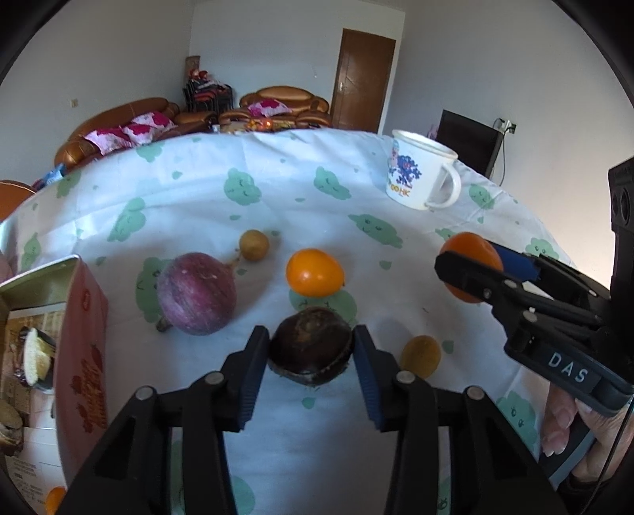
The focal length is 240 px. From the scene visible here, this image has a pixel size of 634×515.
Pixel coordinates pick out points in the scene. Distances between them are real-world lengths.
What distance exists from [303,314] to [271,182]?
0.229 m

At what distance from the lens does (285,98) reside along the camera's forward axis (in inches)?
113.24

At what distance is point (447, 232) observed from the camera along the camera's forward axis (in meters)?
0.278

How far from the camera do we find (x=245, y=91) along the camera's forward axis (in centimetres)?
309.4

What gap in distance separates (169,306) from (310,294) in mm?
93

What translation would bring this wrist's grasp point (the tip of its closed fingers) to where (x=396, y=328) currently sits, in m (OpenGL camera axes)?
(0.063, -0.007, -0.033)

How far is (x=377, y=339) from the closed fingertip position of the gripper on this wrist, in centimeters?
5.4

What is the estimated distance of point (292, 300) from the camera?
0.567 ft

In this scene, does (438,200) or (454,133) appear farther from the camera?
(454,133)

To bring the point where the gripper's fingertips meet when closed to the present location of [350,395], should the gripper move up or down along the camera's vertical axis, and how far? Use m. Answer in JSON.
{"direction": "down", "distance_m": 0.037}

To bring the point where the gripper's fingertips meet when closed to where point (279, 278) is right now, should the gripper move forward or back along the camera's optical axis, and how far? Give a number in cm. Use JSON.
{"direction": "forward", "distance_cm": 5.6}

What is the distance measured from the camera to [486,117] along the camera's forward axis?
1134mm

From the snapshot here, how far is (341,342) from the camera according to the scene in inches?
4.33

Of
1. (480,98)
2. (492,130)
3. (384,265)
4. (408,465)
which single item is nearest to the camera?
(408,465)

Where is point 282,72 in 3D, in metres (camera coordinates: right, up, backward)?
(-0.436, 3.193, -2.913)

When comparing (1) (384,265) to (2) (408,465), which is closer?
(2) (408,465)

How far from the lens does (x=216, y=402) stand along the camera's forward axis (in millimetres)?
68

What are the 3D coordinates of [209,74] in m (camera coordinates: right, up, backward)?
(-1.677, 3.287, -2.777)

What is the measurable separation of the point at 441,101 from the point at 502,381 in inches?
107.33

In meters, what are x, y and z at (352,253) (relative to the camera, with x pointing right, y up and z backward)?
(0.039, 0.016, -0.216)

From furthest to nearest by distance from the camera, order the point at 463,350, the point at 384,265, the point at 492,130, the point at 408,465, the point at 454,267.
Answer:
the point at 492,130 → the point at 384,265 → the point at 463,350 → the point at 454,267 → the point at 408,465

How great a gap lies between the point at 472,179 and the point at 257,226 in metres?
0.391

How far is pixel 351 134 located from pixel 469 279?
0.345 metres

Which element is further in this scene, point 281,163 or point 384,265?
point 281,163

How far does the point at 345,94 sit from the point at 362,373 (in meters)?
4.346

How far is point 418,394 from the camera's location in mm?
66

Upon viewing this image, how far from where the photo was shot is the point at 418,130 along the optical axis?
237.1 cm
